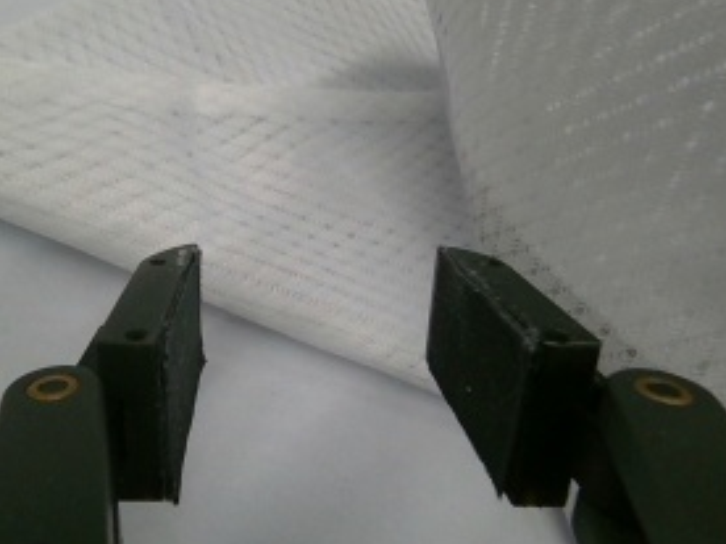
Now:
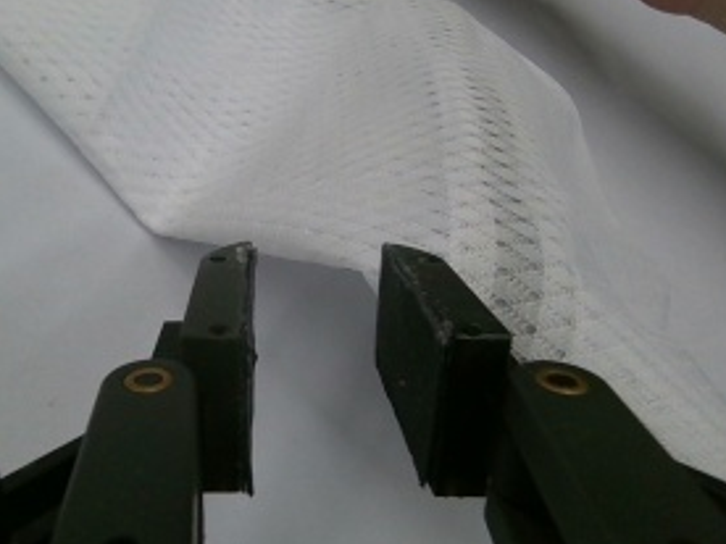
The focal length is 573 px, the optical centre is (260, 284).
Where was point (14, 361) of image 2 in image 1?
[352, 264]
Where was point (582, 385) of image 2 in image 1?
on the gripper
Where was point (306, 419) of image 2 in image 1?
hidden
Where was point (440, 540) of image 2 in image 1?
hidden
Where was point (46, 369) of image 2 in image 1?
[375, 275]
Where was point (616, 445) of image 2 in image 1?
on the gripper
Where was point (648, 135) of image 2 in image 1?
out of view
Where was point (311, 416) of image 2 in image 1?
hidden
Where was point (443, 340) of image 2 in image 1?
on the gripper
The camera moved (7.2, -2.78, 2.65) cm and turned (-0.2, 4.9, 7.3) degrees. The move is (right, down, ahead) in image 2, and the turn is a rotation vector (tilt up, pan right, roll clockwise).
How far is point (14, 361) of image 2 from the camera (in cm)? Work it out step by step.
Match in image 1: (352, 264)
Lens distortion: small
Corrected for the turn = (352, 264) rotated by (0.2, -4.9, -7.3) degrees = (299, 254)
Disparity in x = 299 - 14 = 285 px
Pixels from centre = 299 - 260 = 39 px
Depth = (focal length · move right - pixels from centre · move ahead) / disparity = (573 · 7.2 - 39 · 2.65) / 285 = (4125.6 - 103.35) / 285 = 4022.25 / 285 = 14.1 cm
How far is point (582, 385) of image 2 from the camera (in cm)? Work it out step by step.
Match in image 1: it moves with the camera, so can't triangulate
Estimated depth ≈ 7.4 cm
